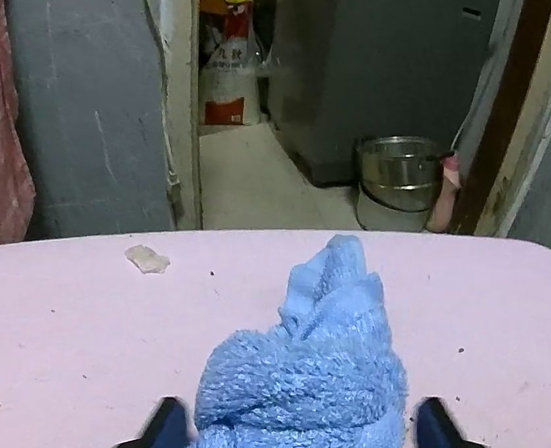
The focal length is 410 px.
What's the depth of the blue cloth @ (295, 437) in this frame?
Approximately 9.0 cm.
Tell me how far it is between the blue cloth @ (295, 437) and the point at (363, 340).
I get 3.7 cm.
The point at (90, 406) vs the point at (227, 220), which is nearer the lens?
Closer: the point at (90, 406)
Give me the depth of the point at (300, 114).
120.7 cm.
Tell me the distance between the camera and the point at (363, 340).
Close to 11.5 cm.
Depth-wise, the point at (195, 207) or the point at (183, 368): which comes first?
the point at (183, 368)
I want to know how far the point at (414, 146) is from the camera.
That's 98.1 cm.
